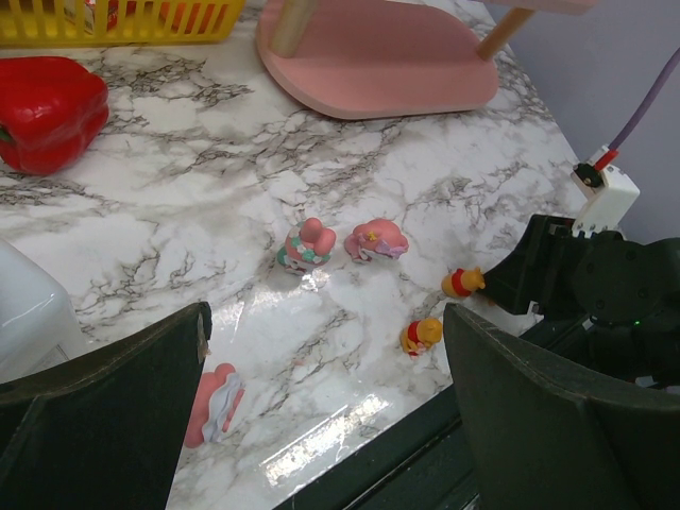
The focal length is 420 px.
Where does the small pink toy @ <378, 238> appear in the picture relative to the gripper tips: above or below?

Above.

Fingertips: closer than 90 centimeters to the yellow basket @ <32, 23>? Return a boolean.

True

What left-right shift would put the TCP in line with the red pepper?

Left 19.8 centimeters.

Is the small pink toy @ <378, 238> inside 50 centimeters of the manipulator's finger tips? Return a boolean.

True

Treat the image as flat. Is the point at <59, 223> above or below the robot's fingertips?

Above.

